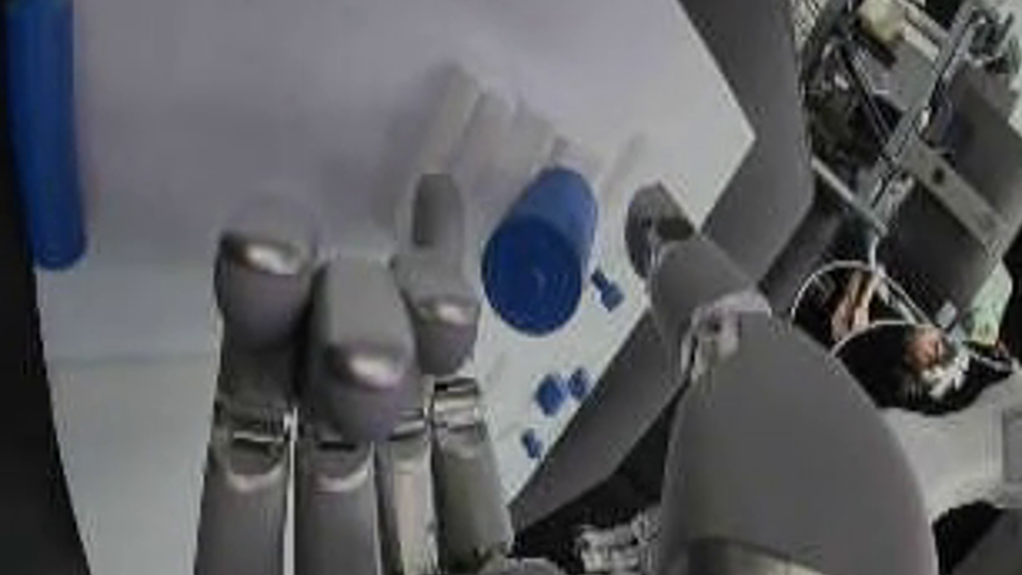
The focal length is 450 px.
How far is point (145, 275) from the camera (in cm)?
10.5
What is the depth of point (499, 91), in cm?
15.2
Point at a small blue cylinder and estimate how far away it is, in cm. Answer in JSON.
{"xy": [536, 245], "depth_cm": 13.7}
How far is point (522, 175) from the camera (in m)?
0.167
